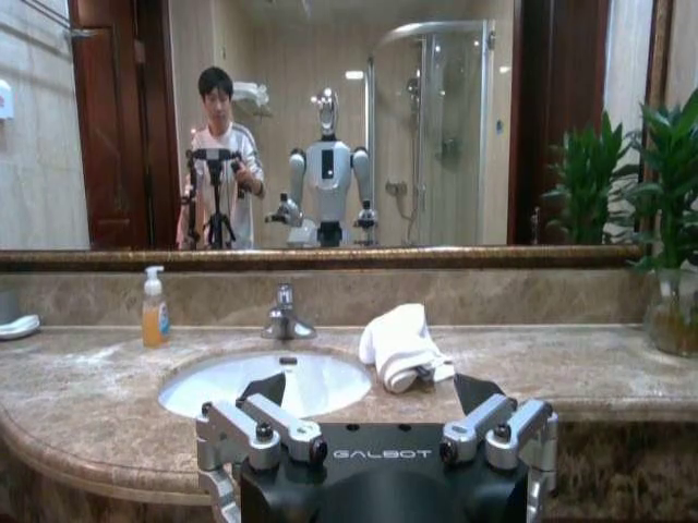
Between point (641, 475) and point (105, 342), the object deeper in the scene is point (105, 342).
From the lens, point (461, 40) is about 102 inches away.
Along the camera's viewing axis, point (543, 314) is 40 inches out.
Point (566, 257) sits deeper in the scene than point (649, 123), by 6 inches.
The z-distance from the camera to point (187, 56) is 90 inches.
